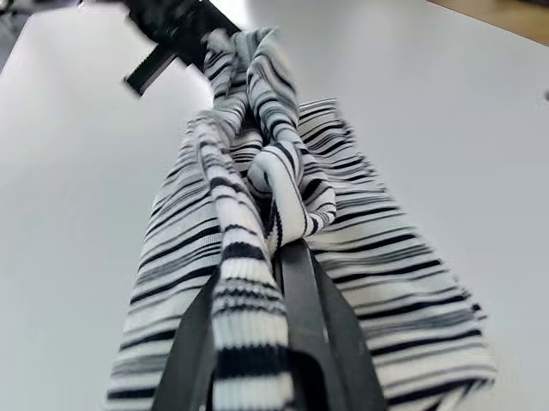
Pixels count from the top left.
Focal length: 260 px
Prompt: Check which of the surface at 39,232 and the surface at 245,366 is farther from the camera.
Response: surface at 39,232

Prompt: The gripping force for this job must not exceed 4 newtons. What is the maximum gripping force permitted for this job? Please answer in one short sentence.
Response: The maximum permitted gripping force is 4 newtons.

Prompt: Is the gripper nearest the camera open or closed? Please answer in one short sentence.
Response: The gripper nearest the camera is closed.

Prompt: Depth-wise, which is further back, the surface at 304,270 or the surface at 348,93?
Response: surface at 348,93

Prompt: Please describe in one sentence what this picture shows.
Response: A piece of black-and-white striped fabric is bunched up and held above a smooth white surface, with black gripper parts visible at the bottom and top of the image.

Prompt: Which object lies further away from the lens, the white bench @ 76,171 or the surface at 497,30?
Response: surface at 497,30

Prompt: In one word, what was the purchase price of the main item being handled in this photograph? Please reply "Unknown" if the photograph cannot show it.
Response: Unknown

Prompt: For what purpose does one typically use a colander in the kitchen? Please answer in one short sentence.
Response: A colander is typically used to drain water from foods such as pasta or washed vegetables.

